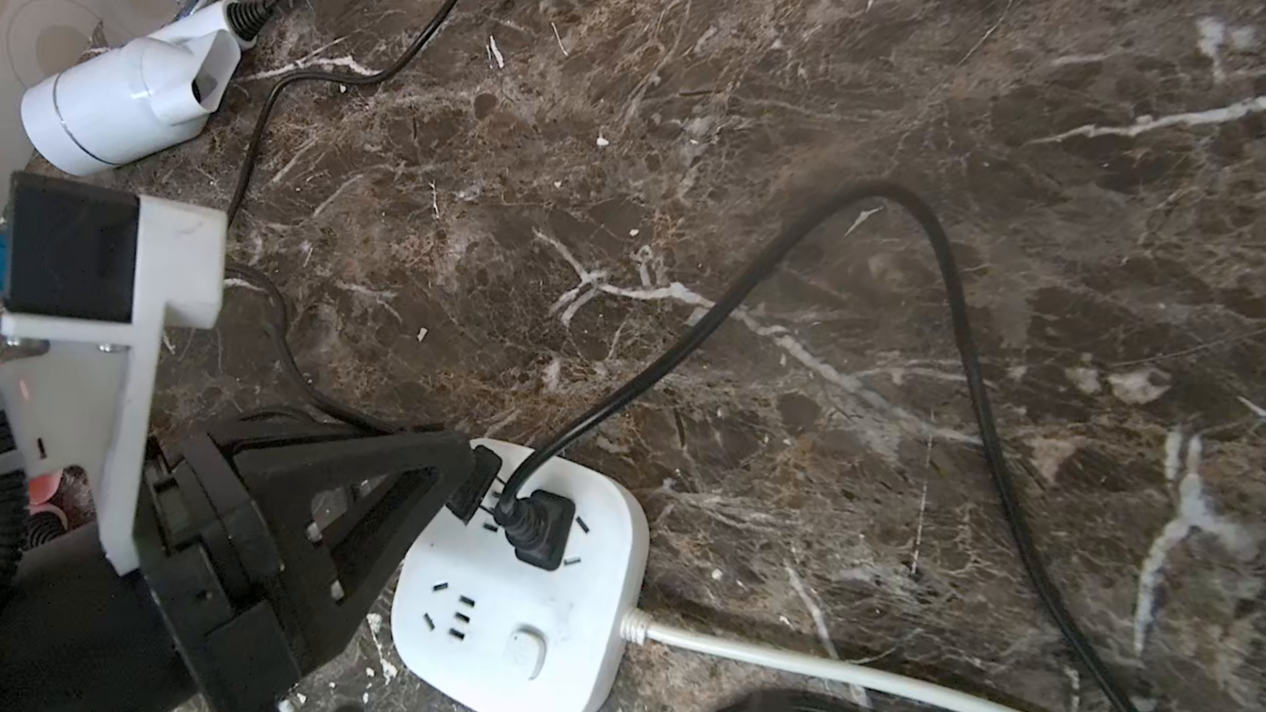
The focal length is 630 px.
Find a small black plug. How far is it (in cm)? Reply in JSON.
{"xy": [536, 520], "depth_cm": 24.6}
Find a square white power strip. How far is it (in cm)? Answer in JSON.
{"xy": [505, 630], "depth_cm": 24.9}
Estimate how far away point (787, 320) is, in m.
0.273
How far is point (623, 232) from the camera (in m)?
0.316
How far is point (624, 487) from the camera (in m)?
0.263
